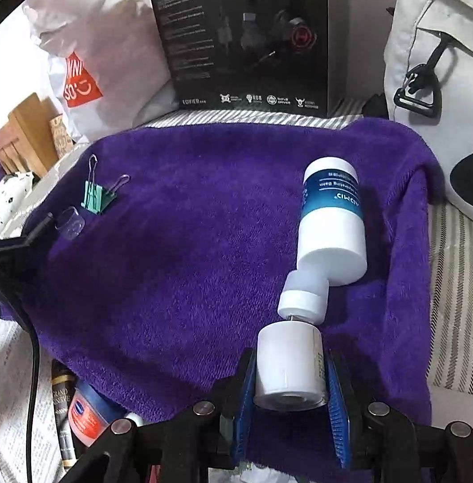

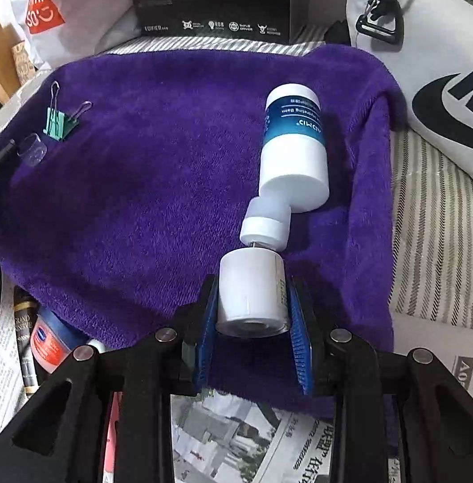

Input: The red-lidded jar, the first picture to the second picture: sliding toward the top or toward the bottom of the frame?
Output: toward the top
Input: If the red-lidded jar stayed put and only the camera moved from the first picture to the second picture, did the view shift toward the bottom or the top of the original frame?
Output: the bottom
